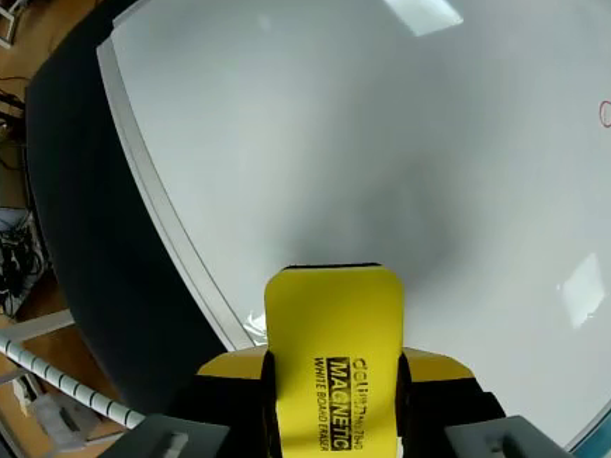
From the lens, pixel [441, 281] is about 156 millimetres away.
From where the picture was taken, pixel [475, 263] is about 154 millimetres away.
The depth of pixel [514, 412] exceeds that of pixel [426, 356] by 58 millimetres.
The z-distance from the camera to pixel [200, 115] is 171 millimetres.
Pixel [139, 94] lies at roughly 177 millimetres from the camera.
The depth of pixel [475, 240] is 155 millimetres.
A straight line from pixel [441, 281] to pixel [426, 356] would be 78 millimetres long.
